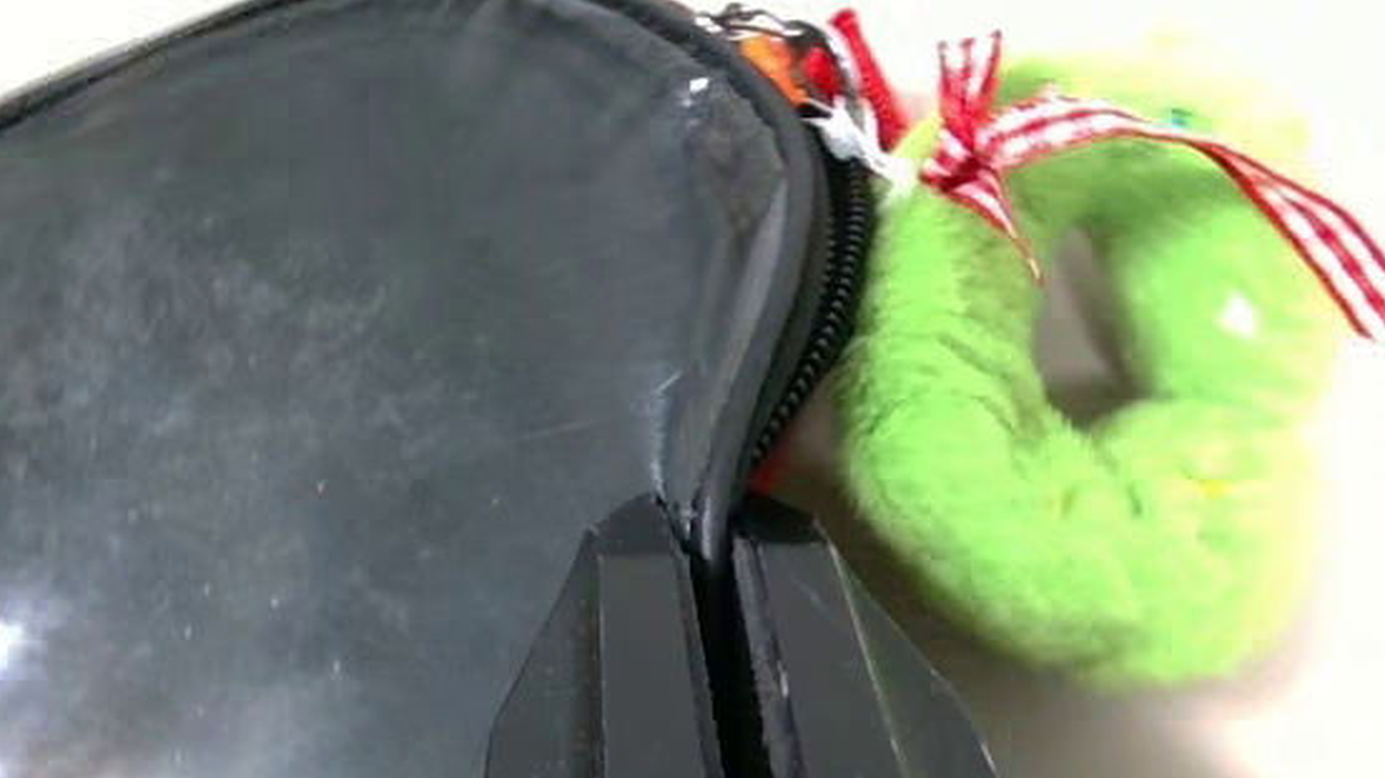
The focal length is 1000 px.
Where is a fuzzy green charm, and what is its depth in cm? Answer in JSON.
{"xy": [1130, 545], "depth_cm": 9.3}
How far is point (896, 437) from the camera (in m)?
0.098
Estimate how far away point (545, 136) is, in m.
0.137
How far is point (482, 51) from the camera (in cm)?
14.9
